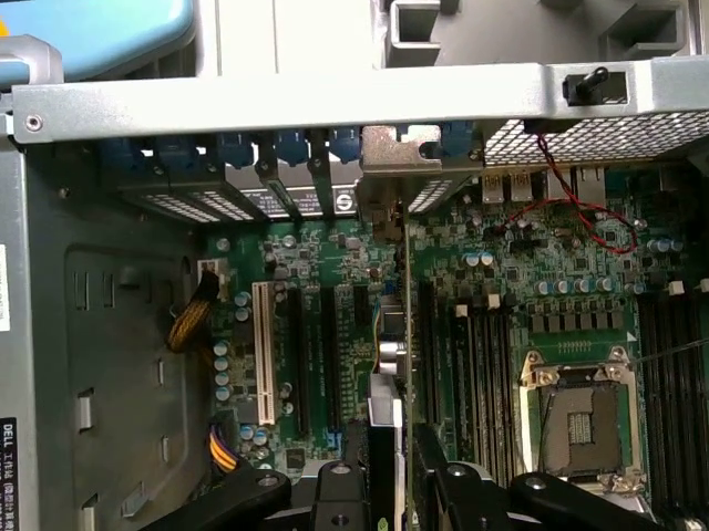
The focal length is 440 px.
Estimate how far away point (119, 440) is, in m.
0.174
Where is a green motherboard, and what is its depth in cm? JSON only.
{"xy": [332, 277], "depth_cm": 27.7}
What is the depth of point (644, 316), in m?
0.276
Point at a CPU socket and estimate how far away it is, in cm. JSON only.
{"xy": [581, 415], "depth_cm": 27.7}
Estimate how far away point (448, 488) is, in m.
0.091
